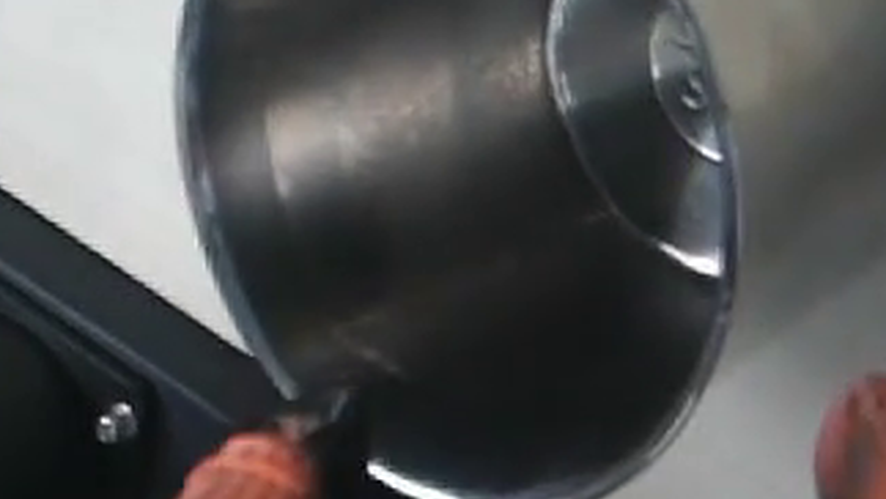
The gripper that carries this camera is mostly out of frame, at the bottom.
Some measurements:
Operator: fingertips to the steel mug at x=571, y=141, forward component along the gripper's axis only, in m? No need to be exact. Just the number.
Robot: 0.13
